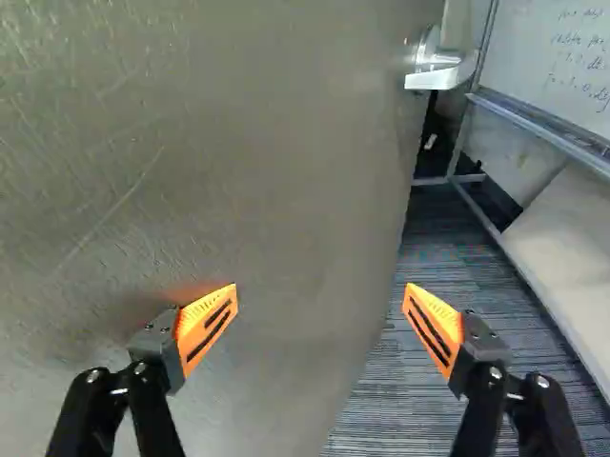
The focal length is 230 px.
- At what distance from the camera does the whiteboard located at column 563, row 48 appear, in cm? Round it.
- Roughly 78 cm from the viewpoint.
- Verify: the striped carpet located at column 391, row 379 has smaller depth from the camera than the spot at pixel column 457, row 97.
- yes
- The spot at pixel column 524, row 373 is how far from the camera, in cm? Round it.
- I'd estimate 86 cm.
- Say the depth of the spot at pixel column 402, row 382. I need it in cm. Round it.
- I'd estimate 89 cm.
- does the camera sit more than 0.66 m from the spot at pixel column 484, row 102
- yes
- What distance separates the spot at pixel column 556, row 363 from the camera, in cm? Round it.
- It's about 87 cm away.
